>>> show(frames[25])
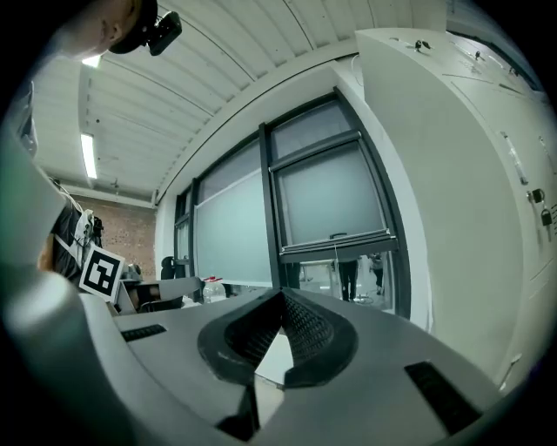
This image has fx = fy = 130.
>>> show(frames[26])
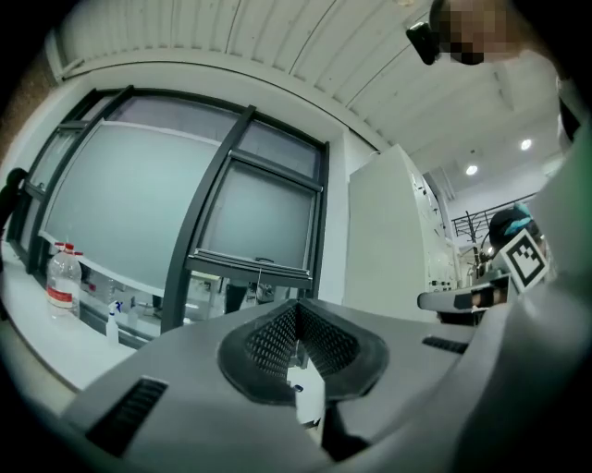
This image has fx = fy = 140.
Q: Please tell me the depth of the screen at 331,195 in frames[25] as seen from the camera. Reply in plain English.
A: That's 96.1 centimetres.
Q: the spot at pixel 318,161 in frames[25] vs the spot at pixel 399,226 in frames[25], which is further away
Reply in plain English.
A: The spot at pixel 318,161 in frames[25] is farther.
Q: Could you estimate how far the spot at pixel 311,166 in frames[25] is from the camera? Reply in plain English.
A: Looks like 107.5 centimetres.
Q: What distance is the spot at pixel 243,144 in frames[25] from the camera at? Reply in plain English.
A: Its depth is about 156.2 centimetres.
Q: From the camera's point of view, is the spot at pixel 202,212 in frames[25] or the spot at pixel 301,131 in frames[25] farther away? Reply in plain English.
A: That would be the spot at pixel 202,212 in frames[25].
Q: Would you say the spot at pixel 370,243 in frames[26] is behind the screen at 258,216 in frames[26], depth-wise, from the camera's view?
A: No.
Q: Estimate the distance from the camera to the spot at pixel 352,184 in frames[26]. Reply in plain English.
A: That's 91.1 centimetres.
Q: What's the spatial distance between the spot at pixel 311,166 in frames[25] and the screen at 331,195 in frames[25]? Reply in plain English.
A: They're about 32.5 centimetres apart.
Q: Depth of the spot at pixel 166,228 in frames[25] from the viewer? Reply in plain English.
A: 223.2 centimetres, roughly.
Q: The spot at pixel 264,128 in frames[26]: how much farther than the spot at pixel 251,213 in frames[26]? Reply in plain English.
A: Close to 24.3 centimetres.
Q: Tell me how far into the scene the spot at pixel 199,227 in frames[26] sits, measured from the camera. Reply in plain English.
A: Approximately 74.0 centimetres.
